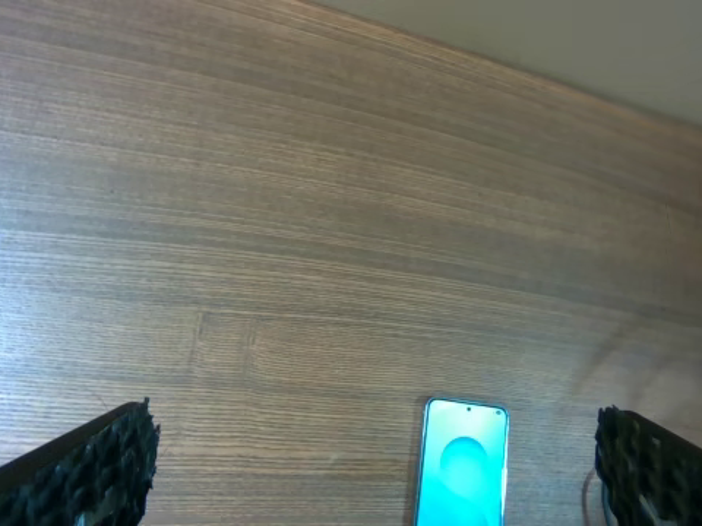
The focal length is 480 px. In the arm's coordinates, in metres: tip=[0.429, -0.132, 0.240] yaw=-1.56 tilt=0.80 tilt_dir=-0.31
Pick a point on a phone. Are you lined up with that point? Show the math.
Phone: pixel (464, 444)
Spot straight below the gripper: (268, 412)
Offset right in the picture: about 0.147 m
Offset up in the picture: about -0.024 m
Picture right, in the arm's axes = (cos(yaw), sin(yaw)) = (cos(-1.56), sin(-1.56)) = (0.011, -1.000)
Picture up, in the arm's axes = (-sin(yaw), cos(yaw)) = (1.000, 0.011)
Move = offset right * picture right + offset up * picture up = 0.147 * (0.011, -1.000) + (-0.024) * (1.000, 0.011) = (-0.022, -0.147) m
New position = tip + move = (0.429, -0.132) + (-0.022, -0.147) = (0.407, -0.279) m
Distance to move = sqrt((-0.022)^2 + (-0.147)^2) = 0.149 m
Lined up (within 0.02 m)? 0.149 >= 0.02, so no
